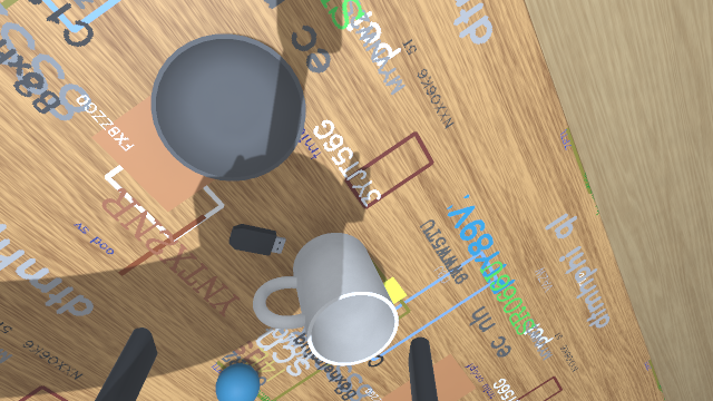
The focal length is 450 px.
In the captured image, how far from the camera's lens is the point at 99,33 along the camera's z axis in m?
0.291

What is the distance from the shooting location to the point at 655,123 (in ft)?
4.200

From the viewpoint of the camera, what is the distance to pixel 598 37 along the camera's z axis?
1.122 m

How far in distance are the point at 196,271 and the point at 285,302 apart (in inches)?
3.35

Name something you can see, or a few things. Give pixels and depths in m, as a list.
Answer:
- plug (255, 240): 0.371 m
- mug (328, 282): 0.338 m
- ball (237, 383): 0.403 m
- bowl (228, 107): 0.326 m

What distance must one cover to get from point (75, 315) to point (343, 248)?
0.226 meters

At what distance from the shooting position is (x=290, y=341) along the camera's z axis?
438mm

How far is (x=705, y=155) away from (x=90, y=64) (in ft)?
5.390

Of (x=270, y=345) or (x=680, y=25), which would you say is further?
(x=680, y=25)

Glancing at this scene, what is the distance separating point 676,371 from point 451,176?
204.2 centimetres

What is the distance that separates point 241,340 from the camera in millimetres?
423

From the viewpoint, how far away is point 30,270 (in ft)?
1.135

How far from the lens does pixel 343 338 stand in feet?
1.228

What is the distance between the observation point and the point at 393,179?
38.9 centimetres

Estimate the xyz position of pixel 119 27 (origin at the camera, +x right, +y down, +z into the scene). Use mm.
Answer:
(-152, -111, 292)

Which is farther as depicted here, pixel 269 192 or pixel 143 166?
pixel 269 192

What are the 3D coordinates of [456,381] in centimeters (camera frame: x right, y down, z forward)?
(11.5, 20.8, 52.3)

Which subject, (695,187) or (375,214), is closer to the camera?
(375,214)
